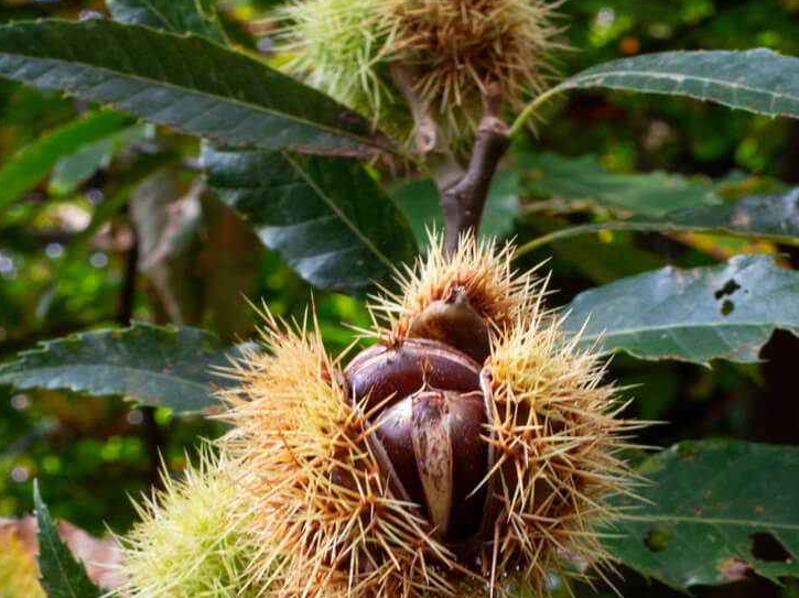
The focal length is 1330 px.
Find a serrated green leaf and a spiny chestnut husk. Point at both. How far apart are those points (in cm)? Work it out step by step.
Serrated green leaf: at (169, 83), depth ~ 28.0 cm
Spiny chestnut husk: at (428, 448), depth ~ 20.4 cm
Difference in the image plane ~ 9.1 cm
Depth difference = 28.0 - 20.4 = 7.6 cm
Distance = sqrt(difference in the image plane**2 + depth difference**2) = sqrt(9.1**2 + 7.6**2) = 11.9 cm
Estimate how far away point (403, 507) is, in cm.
20.6
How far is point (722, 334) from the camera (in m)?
0.256
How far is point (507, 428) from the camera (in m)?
0.203
